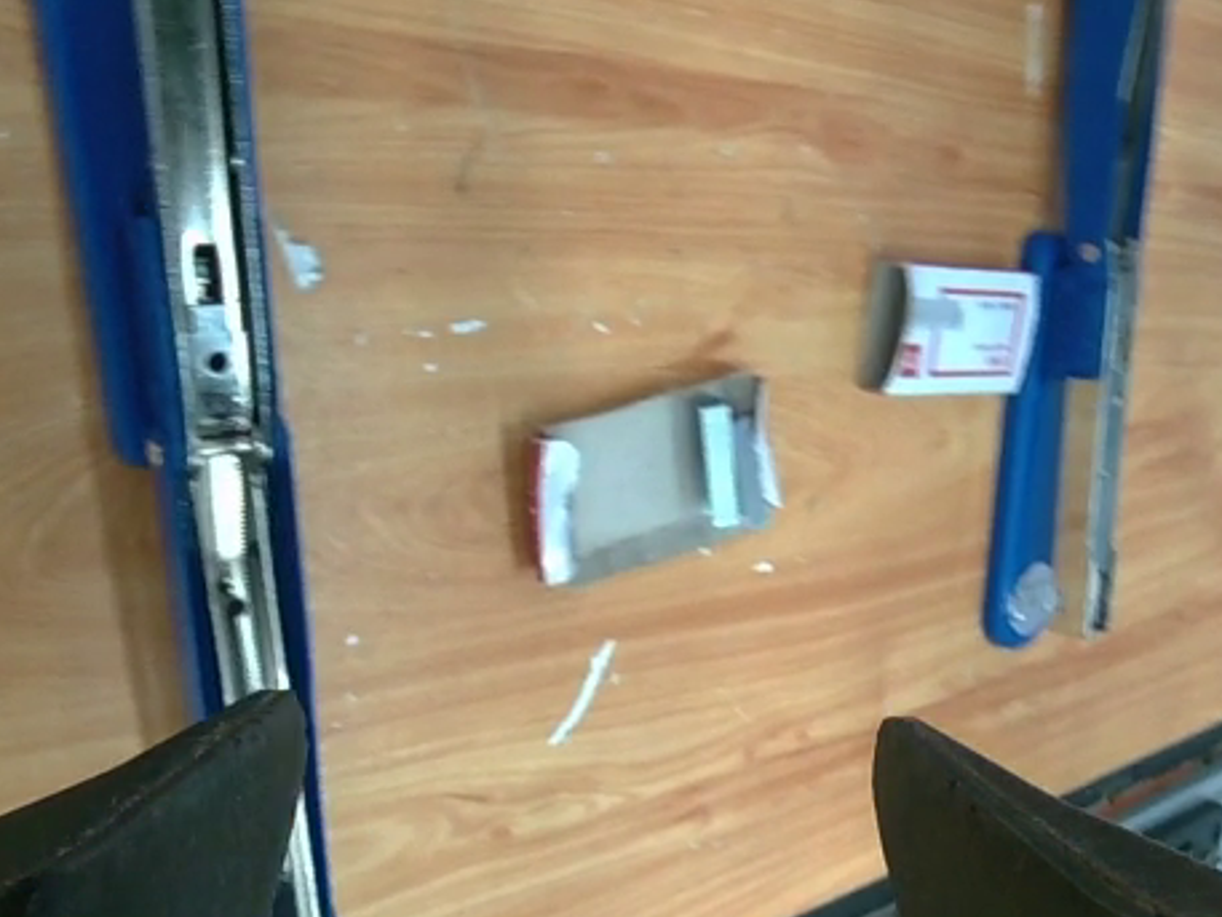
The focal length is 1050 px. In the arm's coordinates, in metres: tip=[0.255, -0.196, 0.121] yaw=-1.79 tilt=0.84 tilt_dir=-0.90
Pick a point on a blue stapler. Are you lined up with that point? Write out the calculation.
Blue stapler: pixel (140, 30)
Going straight down, the gripper lands at: (308, 577)
Error right in the image: about -0.036 m
Error up in the image: about 0.102 m
Image right, in the arm's axes = (cos(yaw), sin(yaw)) = (cos(-1.79), sin(-1.79)) = (-0.217, -0.976)
Image up, in the arm's axes = (-sin(yaw), cos(yaw)) = (0.976, -0.217)
Move = error right * image right + error up * image up = -0.036 * (-0.217, -0.976) + 0.102 * (0.976, -0.217) = (0.107, 0.013) m
New position = tip + move = (0.255, -0.196) + (0.107, 0.013) = (0.362, -0.183) m
Distance to move = sqrt(0.107^2 + 0.013^2) = 0.108 m
Lined up (within 0.02 m)? 0.108 >= 0.02, so no
